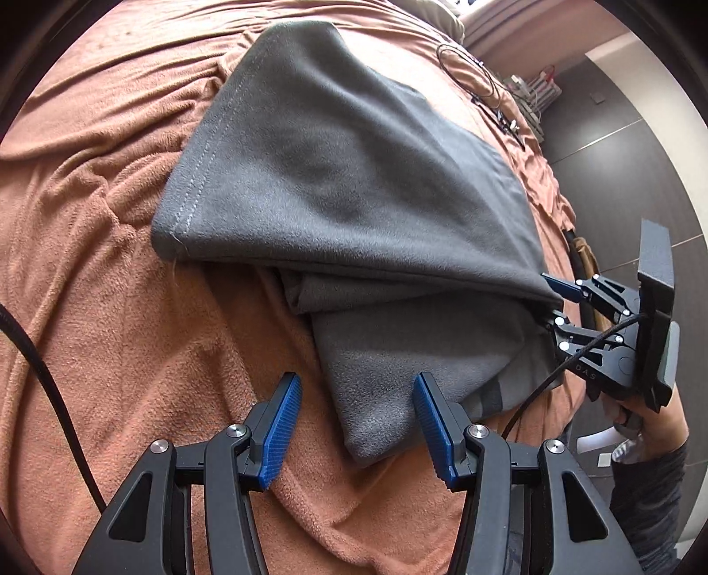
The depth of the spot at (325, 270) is 104 mm.
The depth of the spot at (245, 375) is 100 mm.
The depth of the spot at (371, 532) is 112 mm.
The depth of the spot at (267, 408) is 88 mm.
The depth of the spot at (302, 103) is 111 mm.
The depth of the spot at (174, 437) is 81 mm.
